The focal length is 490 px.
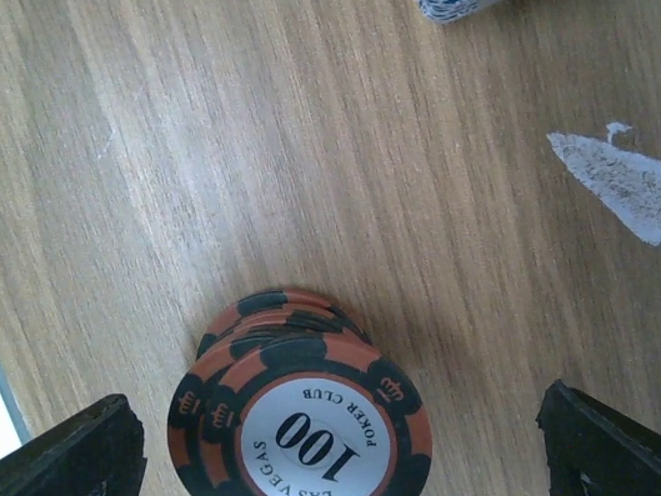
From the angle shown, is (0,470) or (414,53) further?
(414,53)

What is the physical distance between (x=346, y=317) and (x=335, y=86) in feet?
0.16

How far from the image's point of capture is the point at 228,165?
108mm

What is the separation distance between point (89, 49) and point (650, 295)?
13.3 cm

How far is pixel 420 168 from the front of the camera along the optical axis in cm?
10.4

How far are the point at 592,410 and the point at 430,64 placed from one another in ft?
0.23

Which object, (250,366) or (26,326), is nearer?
(250,366)

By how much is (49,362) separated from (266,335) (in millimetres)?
67

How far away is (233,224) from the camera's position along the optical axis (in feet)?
0.36

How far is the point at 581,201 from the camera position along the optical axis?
102 mm

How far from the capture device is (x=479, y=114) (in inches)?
3.98

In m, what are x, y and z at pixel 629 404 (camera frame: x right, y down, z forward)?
(0.067, 0.035, 0.108)

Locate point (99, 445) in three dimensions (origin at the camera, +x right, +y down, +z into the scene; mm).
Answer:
(-37, 32, 78)

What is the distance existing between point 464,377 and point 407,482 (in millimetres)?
33

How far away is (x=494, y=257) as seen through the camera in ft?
0.35

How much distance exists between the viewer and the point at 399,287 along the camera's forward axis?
10.8cm

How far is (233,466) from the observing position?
0.283 ft

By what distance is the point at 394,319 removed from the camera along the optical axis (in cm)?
10.9

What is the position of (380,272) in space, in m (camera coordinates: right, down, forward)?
(0.011, 0.006, 0.108)

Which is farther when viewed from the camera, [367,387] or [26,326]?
[26,326]

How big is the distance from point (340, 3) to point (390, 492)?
3.73 inches
